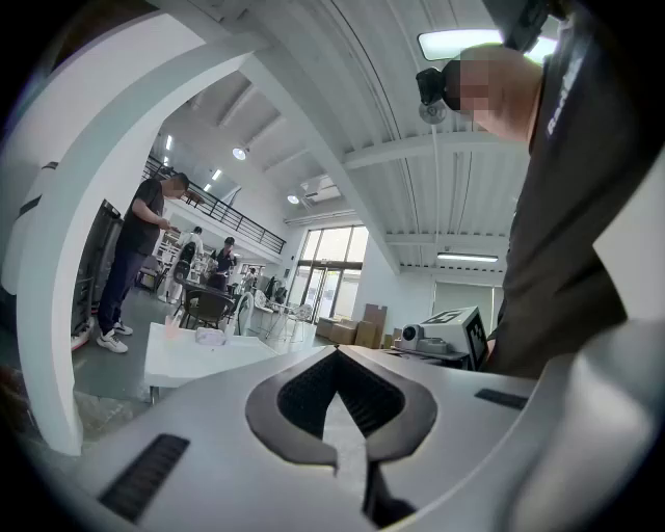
Where along the depth axis is pixel x=463, y=302, counting from the camera? Tell me briefly.
Estimated at 3.51 metres.

Looking at this photo, is pixel x=260, y=314 or pixel x=354, y=166 farther from where the picture was taken? Tell me briefly.
Pixel x=260, y=314, it's more distant.

Which sits closer to the camera, pixel x=304, y=312 or pixel x=405, y=309, in this frame? Tell me briefly.
That would be pixel x=304, y=312.

How far is pixel x=216, y=186 from me, looking through this camera? Tell me briefly.
About 5.14 metres from the camera.

How far away from the viewer does pixel x=286, y=138 sit? Tell me briefly.
4.09 metres from the camera.

